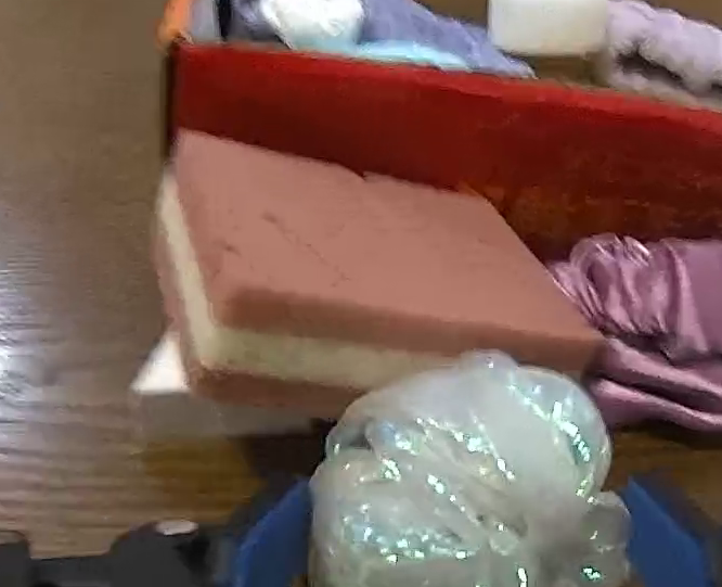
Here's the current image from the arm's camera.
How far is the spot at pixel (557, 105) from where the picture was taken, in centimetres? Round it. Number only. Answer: 23
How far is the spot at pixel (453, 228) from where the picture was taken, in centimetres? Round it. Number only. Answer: 22
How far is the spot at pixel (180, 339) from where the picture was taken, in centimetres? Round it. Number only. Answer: 17
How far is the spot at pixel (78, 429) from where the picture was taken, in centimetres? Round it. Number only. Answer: 20
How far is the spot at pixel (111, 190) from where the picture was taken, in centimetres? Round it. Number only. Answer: 28
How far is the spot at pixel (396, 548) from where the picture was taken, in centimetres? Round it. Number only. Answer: 13
